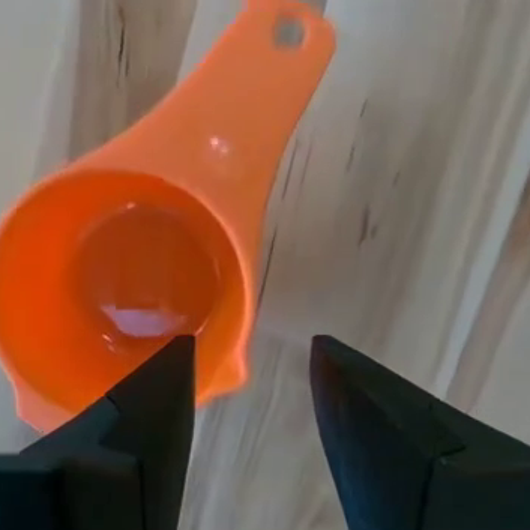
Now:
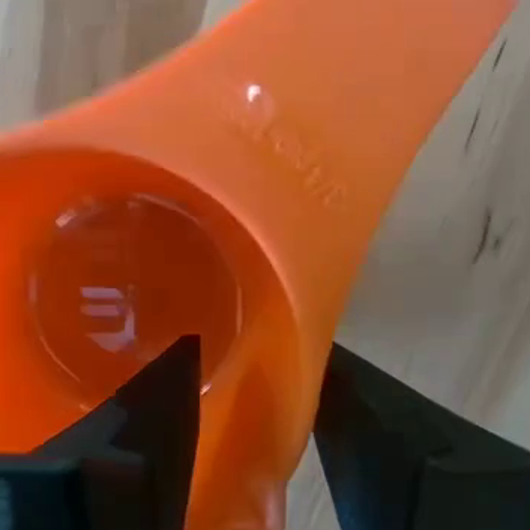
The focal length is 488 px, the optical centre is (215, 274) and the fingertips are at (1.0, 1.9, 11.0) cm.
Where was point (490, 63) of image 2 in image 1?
[357, 111]
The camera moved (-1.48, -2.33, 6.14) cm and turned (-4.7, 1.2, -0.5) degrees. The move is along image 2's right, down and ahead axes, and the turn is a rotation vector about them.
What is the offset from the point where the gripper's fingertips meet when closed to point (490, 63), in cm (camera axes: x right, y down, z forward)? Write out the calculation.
Same point in image 1: (357, 111)
Lens distortion: small
With the camera's turn undone = (357, 111) rotated by (4.7, -1.2, 0.5) degrees = (352, 68)
Shift in x = 352 − 490 = -138 px
Pixels from centre = 352 − 215 = 137 px
Depth = (focal length × move right − pixels from centre × move ahead) / shift = (488 × (-1.48) − 137 × 6.14) / (-138) = (-722.24 − 841.18) / (-138) = -1563.42 / (-138) = 11.3 cm
Right of the camera = (x − centre x) × depth / focal length = (490 − 215) × 11.3 / 488 = 6.4 cm
Down from the camera = (y − centre y) × depth / focal length = (63 − 274) × 11.3 / 488 = -4.9 cm
Offset = (right, down, depth) − fingertips = (6.4, -4.9, 11.3) − (1.0, 1.9, 11.0) = (5.4, -6.8, 0.3) cm
Would the fingertips close on that exact spot? no
